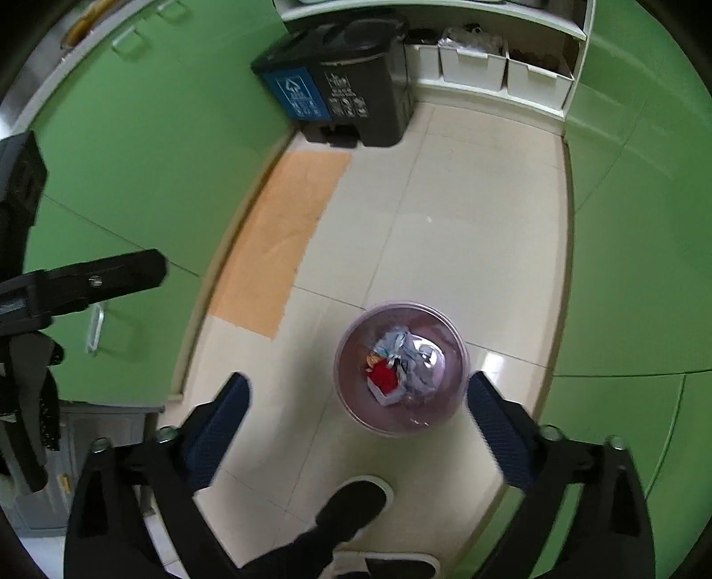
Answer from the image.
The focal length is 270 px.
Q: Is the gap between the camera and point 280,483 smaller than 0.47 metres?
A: No.
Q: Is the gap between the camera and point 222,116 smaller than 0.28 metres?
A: No.
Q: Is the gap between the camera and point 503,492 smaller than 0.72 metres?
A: Yes.
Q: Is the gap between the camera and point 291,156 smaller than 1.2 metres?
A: Yes.
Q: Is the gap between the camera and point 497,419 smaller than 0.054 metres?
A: No.
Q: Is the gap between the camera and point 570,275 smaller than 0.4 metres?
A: No.
